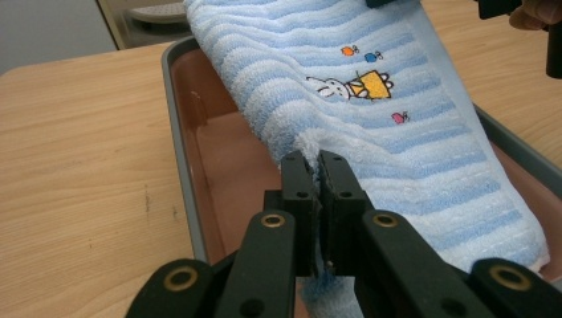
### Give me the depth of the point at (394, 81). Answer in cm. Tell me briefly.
From the lens, the point at (394, 81) is about 19.2 cm away.

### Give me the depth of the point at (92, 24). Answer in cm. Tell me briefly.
From the lens, the point at (92, 24) is about 113.6 cm away.

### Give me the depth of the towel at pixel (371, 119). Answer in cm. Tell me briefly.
From the lens, the towel at pixel (371, 119) is about 18.0 cm away.

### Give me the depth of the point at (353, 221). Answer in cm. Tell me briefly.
From the lens, the point at (353, 221) is about 7.9 cm away.

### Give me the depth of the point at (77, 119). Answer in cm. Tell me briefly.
From the lens, the point at (77, 119) is about 31.2 cm away.

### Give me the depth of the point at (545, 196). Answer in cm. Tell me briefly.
From the lens, the point at (545, 196) is about 16.0 cm away.

